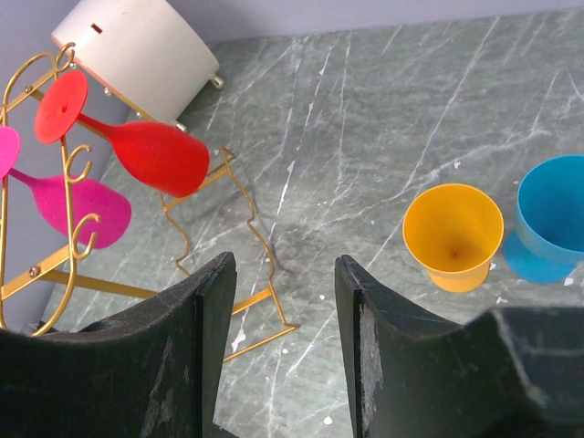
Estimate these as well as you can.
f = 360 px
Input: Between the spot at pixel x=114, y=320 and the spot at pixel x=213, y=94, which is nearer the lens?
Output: The spot at pixel x=114, y=320.
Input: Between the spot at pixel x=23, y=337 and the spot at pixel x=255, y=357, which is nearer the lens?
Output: The spot at pixel x=23, y=337.
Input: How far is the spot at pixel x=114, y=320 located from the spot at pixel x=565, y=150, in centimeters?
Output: 53.8 cm.
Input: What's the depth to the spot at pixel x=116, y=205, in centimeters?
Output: 45.7 cm.
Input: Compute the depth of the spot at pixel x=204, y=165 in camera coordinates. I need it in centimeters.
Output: 45.1 cm.
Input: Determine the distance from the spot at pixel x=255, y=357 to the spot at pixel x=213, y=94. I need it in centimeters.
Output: 53.6 cm.
